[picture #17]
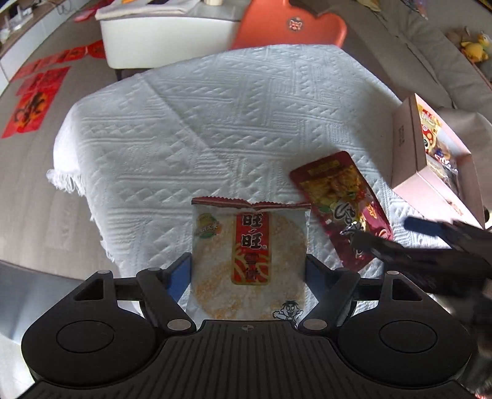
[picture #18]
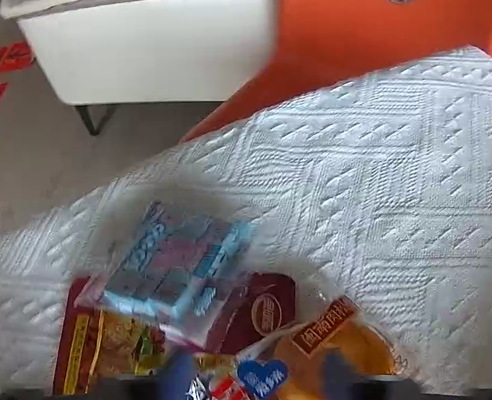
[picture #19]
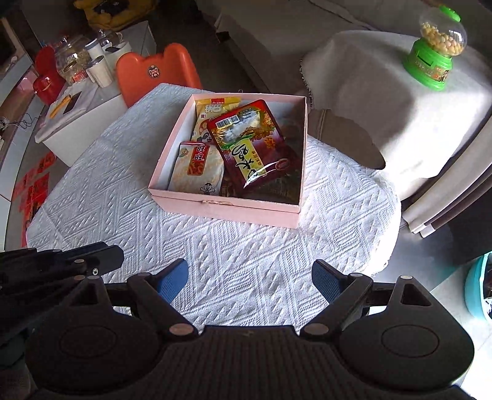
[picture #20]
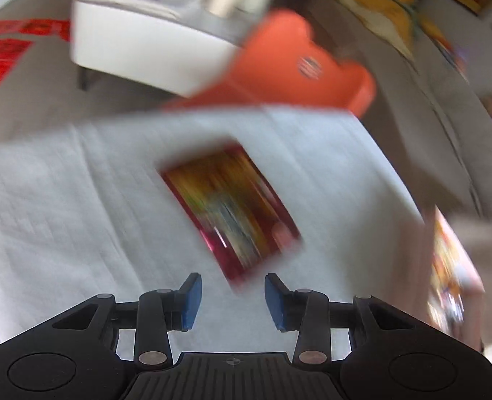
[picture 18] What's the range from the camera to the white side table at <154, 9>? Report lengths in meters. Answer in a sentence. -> The distance between the lens and the white side table at <154, 9> is 0.679 m.
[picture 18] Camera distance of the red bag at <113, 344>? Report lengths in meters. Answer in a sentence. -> The distance between the lens and the red bag at <113, 344> is 0.211 m.
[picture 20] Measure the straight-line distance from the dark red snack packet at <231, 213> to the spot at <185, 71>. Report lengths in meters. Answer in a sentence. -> The estimated distance from the spot at <185, 71> to the dark red snack packet at <231, 213> is 0.638 m.
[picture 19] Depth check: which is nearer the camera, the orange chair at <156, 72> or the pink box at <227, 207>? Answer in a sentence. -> Of the orange chair at <156, 72> and the pink box at <227, 207>, nearest the camera position is the pink box.
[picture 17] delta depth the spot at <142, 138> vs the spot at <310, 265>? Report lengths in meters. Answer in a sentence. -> The spot at <142, 138> is more remote from the camera than the spot at <310, 265> by 0.094 m.
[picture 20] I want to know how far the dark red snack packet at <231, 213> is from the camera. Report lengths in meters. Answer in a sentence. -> The range from the camera to the dark red snack packet at <231, 213> is 0.231 m.
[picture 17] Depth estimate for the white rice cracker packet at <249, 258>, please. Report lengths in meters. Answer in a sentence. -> The white rice cracker packet at <249, 258> is at a depth of 0.127 m.
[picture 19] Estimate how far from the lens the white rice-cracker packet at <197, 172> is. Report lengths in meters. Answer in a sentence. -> The distance from the camera to the white rice-cracker packet at <197, 172> is 0.316 m.
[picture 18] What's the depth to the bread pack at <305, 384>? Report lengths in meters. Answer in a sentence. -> Seen from the camera, the bread pack at <305, 384> lies at a depth of 0.172 m.
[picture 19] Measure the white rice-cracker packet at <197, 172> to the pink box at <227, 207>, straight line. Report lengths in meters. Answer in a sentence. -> The actual distance between the white rice-cracker packet at <197, 172> and the pink box at <227, 207> is close to 0.079 m.
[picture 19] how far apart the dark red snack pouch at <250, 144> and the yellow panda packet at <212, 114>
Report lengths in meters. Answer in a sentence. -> The straight-line distance between the dark red snack pouch at <250, 144> and the yellow panda packet at <212, 114> is 0.103 m.
